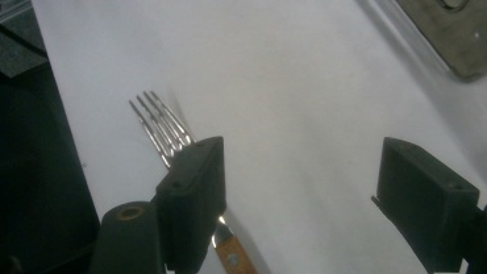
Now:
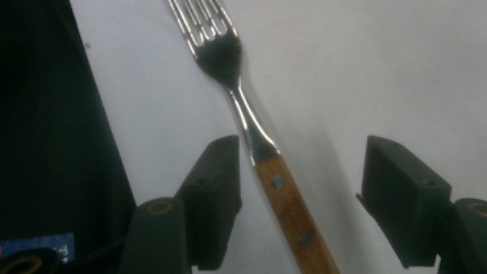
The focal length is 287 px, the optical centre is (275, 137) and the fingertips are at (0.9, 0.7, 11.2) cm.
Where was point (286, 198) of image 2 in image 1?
[240, 272]
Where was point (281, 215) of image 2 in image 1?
out of view
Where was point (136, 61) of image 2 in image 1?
[122, 174]
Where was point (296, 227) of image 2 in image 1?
out of view
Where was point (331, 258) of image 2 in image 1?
out of view
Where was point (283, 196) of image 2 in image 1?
[238, 271]
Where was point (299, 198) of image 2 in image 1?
[252, 271]
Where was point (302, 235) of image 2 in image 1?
out of view
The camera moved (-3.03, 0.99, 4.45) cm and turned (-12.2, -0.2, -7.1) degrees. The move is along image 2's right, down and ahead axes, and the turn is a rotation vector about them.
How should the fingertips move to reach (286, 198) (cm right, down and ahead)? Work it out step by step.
Same point in image 1: (240, 272)
Lens distortion: small
Corrected for the turn = (240, 272) rotated by (12.2, 0.2, 7.1) degrees = (232, 199)
Shift in x = 232 - 286 = -54 px
Pixels from centre = 232 - 275 = -43 px
Depth = (focal length × move right - pixels from centre × move ahead) / shift = (287 × (-3.03) - (-43) × 4.45) / (-54) = (-869.61 - (-191.35)) / (-54) = -678.26 / (-54) = 12.6 cm
Right of the camera = (x - centre x) × depth / focal length = (286 - 275) × 12.6 / 287 = 0.5 cm
Down from the camera = (y - centre y) × depth / focal length = (198 - 137) × 12.6 / 287 = 2.7 cm
Offset = (right, down, depth) - fingertips = (0.5, 2.7, 12.6) - (0.9, 0.7, 11.2) = (-0.4, 2.0, 1.4) cm
Would the fingertips close on that exact spot? no
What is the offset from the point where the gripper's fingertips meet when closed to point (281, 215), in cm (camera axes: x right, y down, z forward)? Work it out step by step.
Same point in image 1: out of view, so can't triangulate
Estimated depth ≈ 12.5 cm
Right of the camera = (x - centre x) × depth / focal length = (281 - 275) × 12.5 / 287 = 0.3 cm
Down from the camera = (y - centre y) × depth / focal length = (215 - 137) × 12.5 / 287 = 3.4 cm
Offset = (right, down, depth) - fingertips = (0.3, 3.4, 12.5) - (0.9, 0.7, 11.2) = (-0.6, 2.7, 1.3) cm
Would the fingertips close on that exact spot? no
